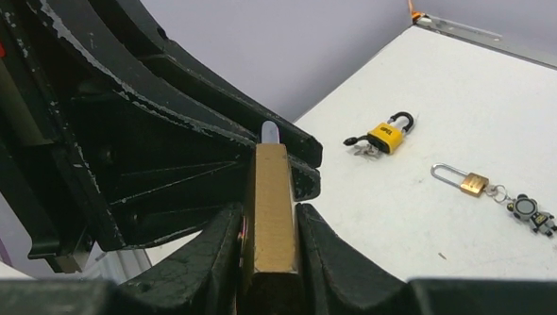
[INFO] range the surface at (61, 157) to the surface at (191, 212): 2 inches
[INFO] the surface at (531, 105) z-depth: 24 inches
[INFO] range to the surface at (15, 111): 4 inches
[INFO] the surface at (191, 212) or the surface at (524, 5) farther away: the surface at (524, 5)
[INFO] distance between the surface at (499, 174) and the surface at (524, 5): 12 inches
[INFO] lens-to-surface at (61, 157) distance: 5 inches
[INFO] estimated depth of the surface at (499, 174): 22 inches
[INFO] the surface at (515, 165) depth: 22 inches
